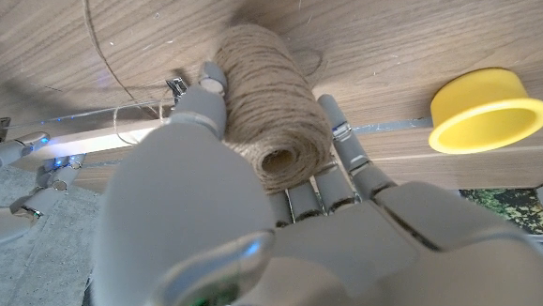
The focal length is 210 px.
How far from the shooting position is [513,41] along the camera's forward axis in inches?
7.05

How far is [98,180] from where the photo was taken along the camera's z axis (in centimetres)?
69.0

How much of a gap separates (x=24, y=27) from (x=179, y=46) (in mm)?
157

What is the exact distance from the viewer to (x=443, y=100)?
0.218 meters

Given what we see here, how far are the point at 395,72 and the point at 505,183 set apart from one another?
1.303 ft

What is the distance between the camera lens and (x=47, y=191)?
27.6 cm

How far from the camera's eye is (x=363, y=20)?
0.582 feet

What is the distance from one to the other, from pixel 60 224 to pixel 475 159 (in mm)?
1198

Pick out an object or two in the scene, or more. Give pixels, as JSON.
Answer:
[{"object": "cup", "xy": [490, 109]}]

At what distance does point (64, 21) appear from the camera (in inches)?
8.21

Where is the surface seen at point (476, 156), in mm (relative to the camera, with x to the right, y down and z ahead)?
(328, 5, 331)

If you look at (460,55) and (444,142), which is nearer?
(460,55)

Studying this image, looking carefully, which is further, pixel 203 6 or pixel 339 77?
pixel 339 77

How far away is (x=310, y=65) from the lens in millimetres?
219

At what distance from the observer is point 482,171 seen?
371 mm

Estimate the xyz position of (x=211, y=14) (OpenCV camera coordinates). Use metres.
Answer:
(-0.052, -0.110, 0.187)

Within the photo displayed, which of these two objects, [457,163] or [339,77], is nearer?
[339,77]

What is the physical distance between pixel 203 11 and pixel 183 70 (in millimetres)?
77
